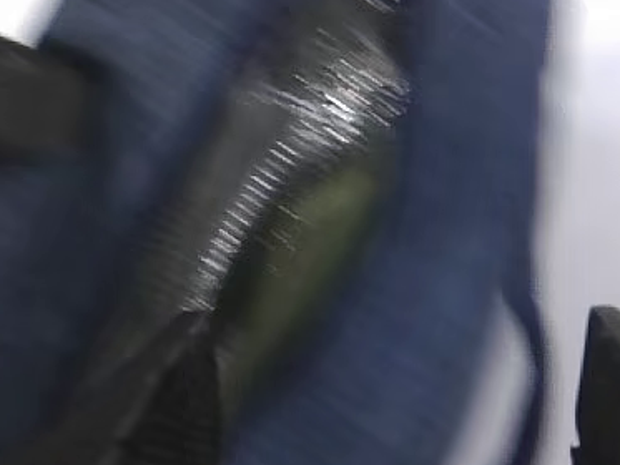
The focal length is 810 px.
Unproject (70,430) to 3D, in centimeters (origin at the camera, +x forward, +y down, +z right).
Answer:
(9.0, 2.0, -2.5)

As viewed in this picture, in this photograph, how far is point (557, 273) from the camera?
0.43 metres

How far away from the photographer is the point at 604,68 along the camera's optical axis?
489 mm

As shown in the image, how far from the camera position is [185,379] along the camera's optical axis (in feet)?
0.35

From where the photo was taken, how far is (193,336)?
0.361ft

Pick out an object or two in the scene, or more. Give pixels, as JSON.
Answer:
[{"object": "loop handle", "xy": [521, 376]}]

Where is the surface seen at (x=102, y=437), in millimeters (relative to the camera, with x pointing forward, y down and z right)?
(87, 21, -21)

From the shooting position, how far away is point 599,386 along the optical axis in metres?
0.10

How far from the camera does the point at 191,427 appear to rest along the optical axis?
110 mm

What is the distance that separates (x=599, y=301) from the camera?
40.4 centimetres

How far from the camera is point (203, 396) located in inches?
4.52
